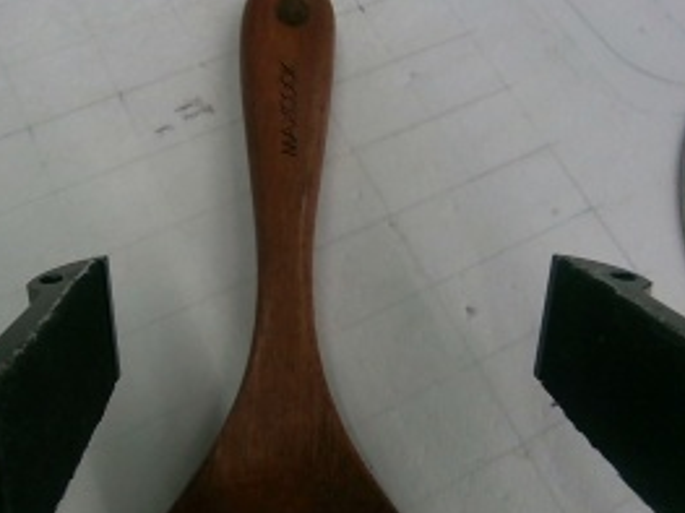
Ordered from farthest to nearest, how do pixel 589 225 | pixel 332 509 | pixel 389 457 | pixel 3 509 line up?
pixel 589 225 → pixel 389 457 → pixel 332 509 → pixel 3 509

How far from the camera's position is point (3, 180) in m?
0.125

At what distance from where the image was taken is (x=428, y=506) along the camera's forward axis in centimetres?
11.9

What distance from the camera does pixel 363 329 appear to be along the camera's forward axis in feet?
0.423

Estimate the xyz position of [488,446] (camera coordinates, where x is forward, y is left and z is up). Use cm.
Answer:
(12.5, -3.1, -4.1)

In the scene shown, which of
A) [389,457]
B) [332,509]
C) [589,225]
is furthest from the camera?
[589,225]

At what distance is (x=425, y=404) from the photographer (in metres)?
0.126

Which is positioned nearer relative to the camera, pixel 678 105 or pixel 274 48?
pixel 274 48

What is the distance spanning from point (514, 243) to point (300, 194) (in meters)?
0.054

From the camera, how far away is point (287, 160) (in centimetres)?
12.8

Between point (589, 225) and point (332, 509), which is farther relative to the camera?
point (589, 225)

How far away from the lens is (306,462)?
0.094 m

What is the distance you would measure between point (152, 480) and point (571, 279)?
0.283 ft

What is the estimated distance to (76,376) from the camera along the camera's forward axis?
7.6cm

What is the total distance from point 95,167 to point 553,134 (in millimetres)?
117

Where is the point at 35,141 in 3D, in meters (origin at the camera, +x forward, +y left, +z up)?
(0.130, 0.075, 0.028)

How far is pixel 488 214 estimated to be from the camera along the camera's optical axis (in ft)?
0.474

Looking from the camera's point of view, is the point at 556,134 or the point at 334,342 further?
the point at 556,134

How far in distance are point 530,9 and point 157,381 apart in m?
0.143

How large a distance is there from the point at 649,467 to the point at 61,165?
0.422 ft

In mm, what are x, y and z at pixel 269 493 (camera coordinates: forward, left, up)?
(91, 12, -39)

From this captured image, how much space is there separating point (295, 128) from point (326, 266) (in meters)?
0.033

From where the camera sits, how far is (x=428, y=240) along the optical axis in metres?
0.139
